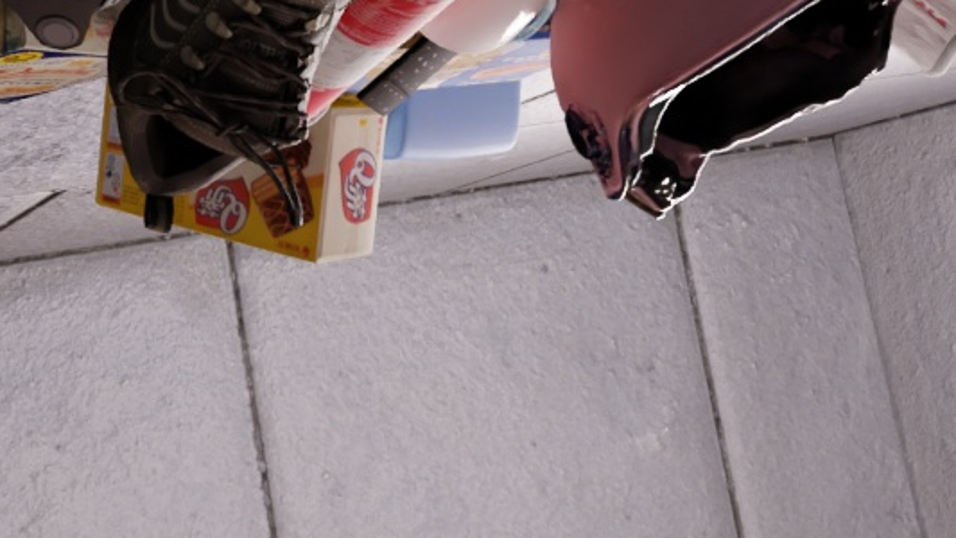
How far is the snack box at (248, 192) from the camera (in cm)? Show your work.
Endpoints: (98, 168), (379, 181)
Physical size ~ 20.5 cm
Apparent size = sqrt((379 - 98)**2 + (181 - 168)**2) = 281 px
Focal length ~ 1650 px
Distance from the camera = focal length * physical size / apparent size = 1650 * 20.5 / 281 = 120.4 cm
